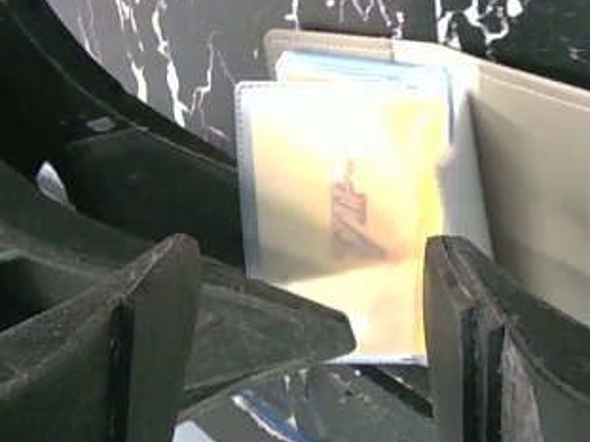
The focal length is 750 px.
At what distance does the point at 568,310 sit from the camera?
0.198m

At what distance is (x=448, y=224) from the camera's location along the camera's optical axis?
19.5cm

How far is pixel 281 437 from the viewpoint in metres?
0.376

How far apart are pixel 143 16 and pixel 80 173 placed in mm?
145

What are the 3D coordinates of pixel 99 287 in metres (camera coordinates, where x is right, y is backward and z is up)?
(-0.029, -0.114, -0.010)

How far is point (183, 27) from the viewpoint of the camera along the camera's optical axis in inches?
12.49

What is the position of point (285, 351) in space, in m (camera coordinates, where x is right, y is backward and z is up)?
(-0.002, -0.192, -0.033)

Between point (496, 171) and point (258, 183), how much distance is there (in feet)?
0.215

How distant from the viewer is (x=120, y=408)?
101 mm

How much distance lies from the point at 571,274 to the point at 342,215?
6.3 centimetres

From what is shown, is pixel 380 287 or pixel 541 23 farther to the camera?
pixel 380 287

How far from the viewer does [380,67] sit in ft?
0.703

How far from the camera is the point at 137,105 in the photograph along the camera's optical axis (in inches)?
8.70

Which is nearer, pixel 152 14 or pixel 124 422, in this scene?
pixel 124 422

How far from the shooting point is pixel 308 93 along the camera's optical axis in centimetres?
19.9

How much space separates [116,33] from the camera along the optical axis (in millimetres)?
369

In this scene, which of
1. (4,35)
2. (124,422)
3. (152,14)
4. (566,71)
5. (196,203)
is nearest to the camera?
(124,422)

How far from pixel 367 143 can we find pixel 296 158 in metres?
0.020

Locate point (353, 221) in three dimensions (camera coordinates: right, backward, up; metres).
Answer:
(0.017, -0.208, 0.000)

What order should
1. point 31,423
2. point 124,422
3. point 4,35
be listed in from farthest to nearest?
1. point 4,35
2. point 124,422
3. point 31,423

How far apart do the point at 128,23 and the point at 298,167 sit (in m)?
0.188

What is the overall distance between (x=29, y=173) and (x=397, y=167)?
0.103m

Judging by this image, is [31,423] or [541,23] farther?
[541,23]
